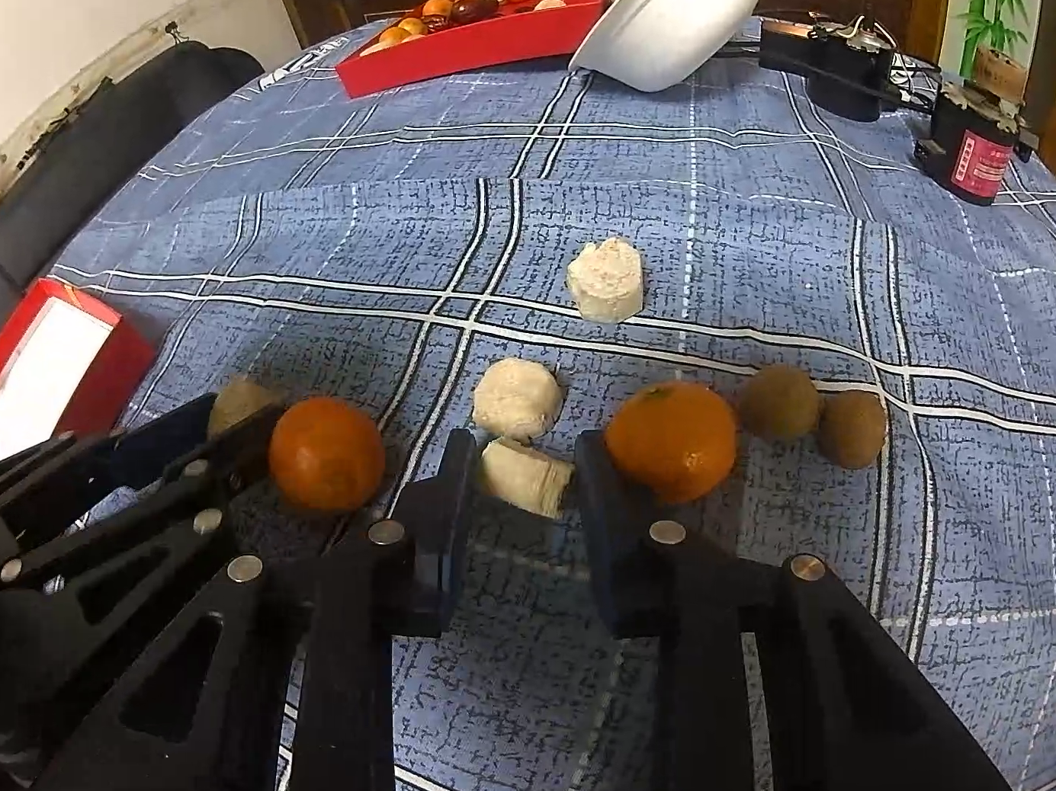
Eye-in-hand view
1. When you look at this photo, can you tell me which of the two, the round brown fruit at column 780, row 402 or the pale cylindrical chunk at column 606, row 272, is positioned farther away from the camera that took it?
The pale cylindrical chunk.
2. Does the pale cylindrical chunk at column 606, row 272 stretch wider than 5.1 cm? Reply YES or NO.
NO.
